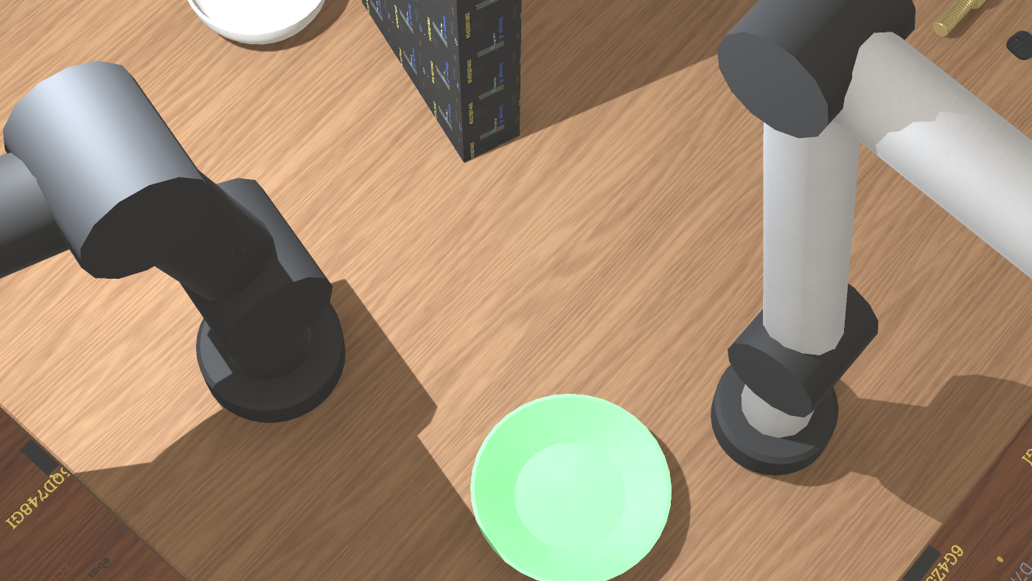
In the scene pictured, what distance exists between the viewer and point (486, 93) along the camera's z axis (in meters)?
1.33

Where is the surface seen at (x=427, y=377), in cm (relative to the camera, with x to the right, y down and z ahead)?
(-7.2, 7.0, 133.0)

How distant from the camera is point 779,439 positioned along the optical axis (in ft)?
4.17

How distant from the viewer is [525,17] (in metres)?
1.48

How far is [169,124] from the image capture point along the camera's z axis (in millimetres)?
1429

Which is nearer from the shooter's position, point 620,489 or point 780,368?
point 780,368

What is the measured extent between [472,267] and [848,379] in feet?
1.05

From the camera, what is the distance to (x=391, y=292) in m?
1.36

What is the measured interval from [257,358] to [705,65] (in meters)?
0.49

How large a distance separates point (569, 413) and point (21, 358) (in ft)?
1.46

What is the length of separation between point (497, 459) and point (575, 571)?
0.11m

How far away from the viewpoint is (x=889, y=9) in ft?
2.86

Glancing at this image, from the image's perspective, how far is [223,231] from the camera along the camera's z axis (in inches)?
42.16

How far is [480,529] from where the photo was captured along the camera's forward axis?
1.25 metres

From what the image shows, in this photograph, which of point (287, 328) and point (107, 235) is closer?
point (107, 235)

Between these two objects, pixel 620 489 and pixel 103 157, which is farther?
pixel 620 489

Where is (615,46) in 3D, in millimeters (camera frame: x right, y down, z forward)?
(88, -217, 1466)
